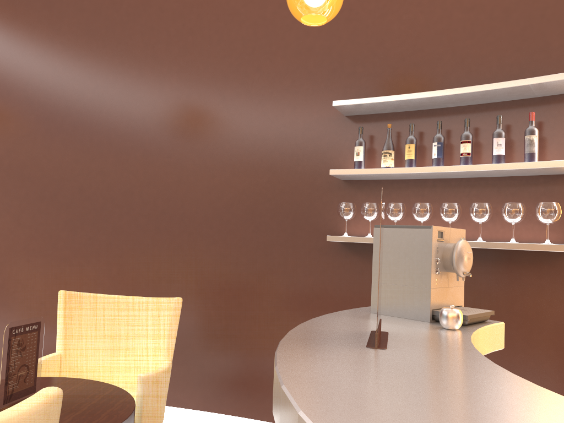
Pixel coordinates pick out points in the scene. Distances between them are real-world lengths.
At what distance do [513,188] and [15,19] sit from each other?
398 cm

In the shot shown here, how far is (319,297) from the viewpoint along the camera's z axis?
334 cm

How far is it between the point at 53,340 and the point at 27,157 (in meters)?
1.46

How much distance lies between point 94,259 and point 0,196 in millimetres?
947

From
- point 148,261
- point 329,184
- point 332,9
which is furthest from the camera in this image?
point 148,261

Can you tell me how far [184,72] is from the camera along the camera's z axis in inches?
149

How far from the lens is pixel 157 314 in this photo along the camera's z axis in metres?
2.87

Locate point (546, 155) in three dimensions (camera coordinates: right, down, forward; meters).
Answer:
(1.47, -0.31, 2.71)

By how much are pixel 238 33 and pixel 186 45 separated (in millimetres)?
428

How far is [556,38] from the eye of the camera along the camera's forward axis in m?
2.73

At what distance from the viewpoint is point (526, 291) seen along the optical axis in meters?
2.71

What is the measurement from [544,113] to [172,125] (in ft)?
8.34

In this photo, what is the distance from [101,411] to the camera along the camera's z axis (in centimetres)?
186

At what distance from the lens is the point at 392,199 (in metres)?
3.17

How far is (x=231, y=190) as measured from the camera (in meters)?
3.62

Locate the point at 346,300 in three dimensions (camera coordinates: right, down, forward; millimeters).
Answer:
(431, 593, 3256)

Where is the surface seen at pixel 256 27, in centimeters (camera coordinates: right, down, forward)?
(-19, -138, 366)

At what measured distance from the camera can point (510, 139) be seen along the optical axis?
2826 mm

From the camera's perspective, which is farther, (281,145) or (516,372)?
(281,145)

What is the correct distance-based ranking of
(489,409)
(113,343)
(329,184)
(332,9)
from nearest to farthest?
1. (489,409)
2. (332,9)
3. (113,343)
4. (329,184)

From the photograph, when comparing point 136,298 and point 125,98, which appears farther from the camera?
point 125,98

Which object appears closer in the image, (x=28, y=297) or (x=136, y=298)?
(x=136, y=298)

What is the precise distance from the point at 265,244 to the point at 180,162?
93cm
